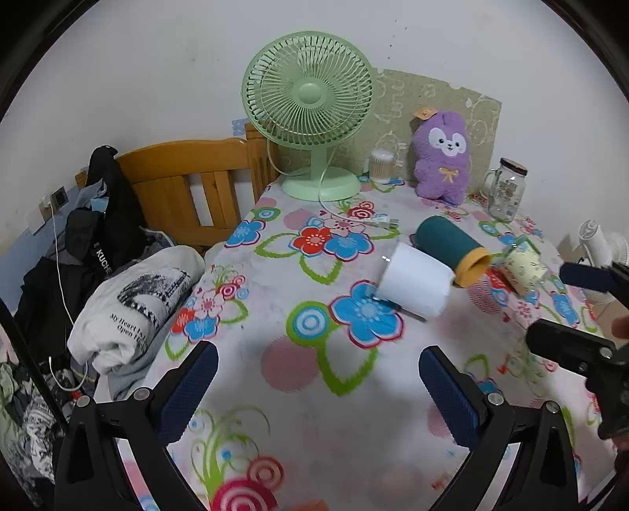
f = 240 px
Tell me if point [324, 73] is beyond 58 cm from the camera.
Nope.
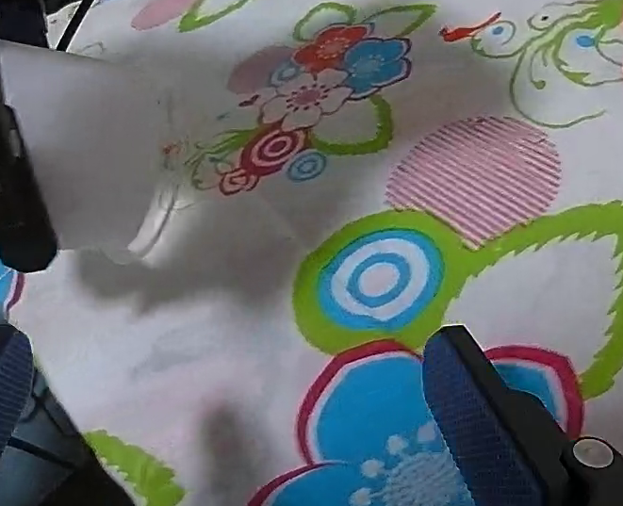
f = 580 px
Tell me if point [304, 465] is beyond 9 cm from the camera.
Yep.
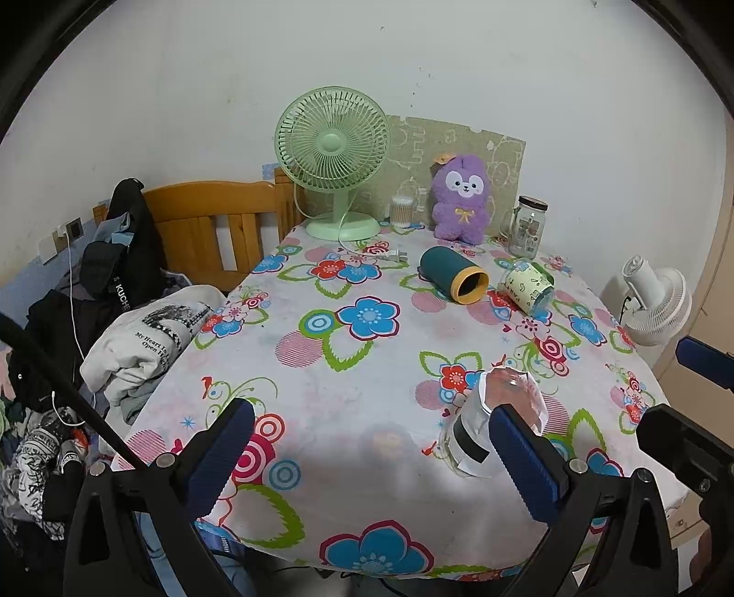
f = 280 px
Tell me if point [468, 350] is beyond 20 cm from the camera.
Yep.
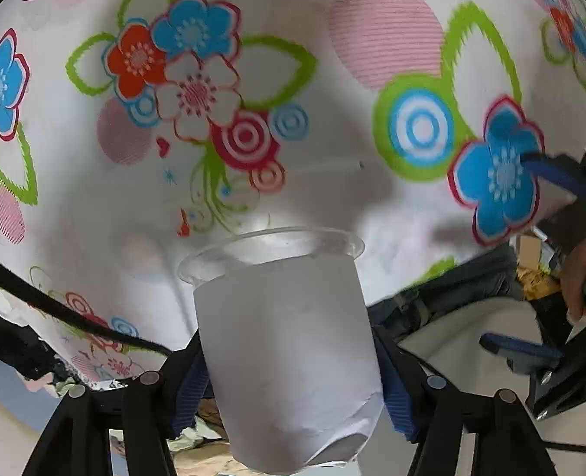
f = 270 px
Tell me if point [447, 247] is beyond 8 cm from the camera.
Yep.
